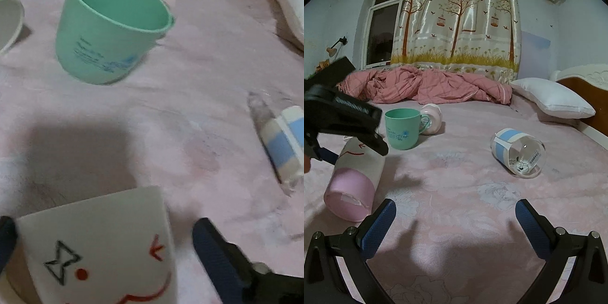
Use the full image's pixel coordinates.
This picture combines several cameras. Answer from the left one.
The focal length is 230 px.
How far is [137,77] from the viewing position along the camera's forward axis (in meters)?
0.234

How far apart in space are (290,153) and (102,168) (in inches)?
8.90

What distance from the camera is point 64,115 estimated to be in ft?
0.565

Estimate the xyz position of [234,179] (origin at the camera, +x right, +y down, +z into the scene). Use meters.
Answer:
(0.089, 0.028, 0.233)

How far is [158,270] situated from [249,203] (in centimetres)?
17.9

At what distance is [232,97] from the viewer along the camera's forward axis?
30.0 centimetres

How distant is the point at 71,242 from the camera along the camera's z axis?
0.075 meters

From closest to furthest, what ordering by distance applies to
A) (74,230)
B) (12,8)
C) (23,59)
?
(74,230), (12,8), (23,59)

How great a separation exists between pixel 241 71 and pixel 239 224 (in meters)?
0.259

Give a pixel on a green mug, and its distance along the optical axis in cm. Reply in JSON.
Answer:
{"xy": [107, 25], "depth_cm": 14.0}

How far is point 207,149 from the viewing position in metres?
0.231

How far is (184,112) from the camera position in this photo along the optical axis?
0.789 feet

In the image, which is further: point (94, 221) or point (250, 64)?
point (250, 64)

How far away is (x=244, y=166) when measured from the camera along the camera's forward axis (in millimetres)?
251

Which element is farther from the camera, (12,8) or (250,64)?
(250,64)

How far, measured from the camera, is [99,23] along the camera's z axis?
139 mm

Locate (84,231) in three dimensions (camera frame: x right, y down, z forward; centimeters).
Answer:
(-2.3, 2.9, 7.6)

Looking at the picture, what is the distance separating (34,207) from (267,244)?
23.2cm
